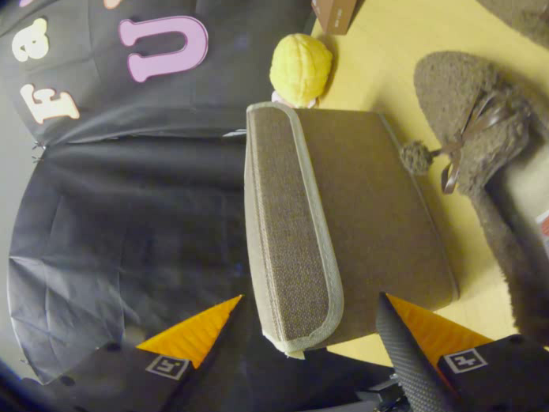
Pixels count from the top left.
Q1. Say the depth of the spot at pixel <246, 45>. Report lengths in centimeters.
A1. The spot at pixel <246, 45> sits about 71.8 centimeters away.

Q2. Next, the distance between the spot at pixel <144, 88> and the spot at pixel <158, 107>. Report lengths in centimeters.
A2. approx 11.9 centimeters

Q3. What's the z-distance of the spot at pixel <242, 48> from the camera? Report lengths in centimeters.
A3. That's 72.9 centimeters.

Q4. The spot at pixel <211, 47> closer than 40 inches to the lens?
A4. Yes.

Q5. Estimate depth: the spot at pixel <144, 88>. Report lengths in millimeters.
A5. Roughly 817 millimeters.

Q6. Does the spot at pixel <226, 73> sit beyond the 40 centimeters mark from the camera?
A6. Yes.

